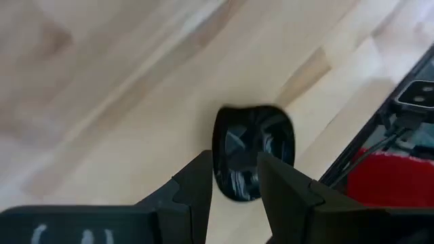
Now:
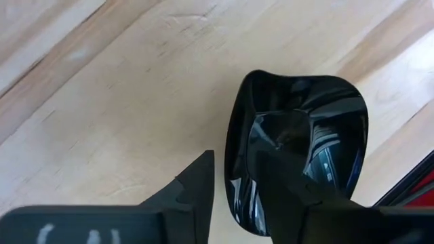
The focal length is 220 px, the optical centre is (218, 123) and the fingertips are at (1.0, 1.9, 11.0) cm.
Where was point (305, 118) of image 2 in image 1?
[258, 128]
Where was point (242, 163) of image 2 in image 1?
[223, 160]
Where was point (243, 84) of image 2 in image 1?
[219, 113]
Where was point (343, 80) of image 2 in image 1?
[274, 106]
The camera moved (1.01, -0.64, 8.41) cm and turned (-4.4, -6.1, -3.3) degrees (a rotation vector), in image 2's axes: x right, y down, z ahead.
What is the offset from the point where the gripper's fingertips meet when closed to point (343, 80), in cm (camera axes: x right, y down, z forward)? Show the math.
Match in image 1: (274, 106)
Lens distortion: small
Without the rotation = (274, 106) rotated by (4.4, 6.1, 3.3) degrees = (302, 92)
Parallax in x = 302 - 343 = -41 px
Pixels from centre = 302 - 218 = 84 px
Depth = (focal length * move right - pixels from centre * move ahead) / parallax = (220 * 1.01 - 84 * 8.41) / (-41) = (222.2 - 706.44) / (-41) = -484.24 / (-41) = 11.8 cm
Right of the camera = (x - centre x) * depth / focal length = (343 - 218) * 11.8 / 220 = 6.7 cm
Down from the camera = (y - centre y) * depth / focal length = (80 - 123) * 11.8 / 220 = -2.3 cm
Offset = (right, down, depth) - fingertips = (6.7, -2.3, 11.8) - (1.0, 1.9, 11.0) = (5.7, -4.2, 0.8) cm
Between the fingers? no
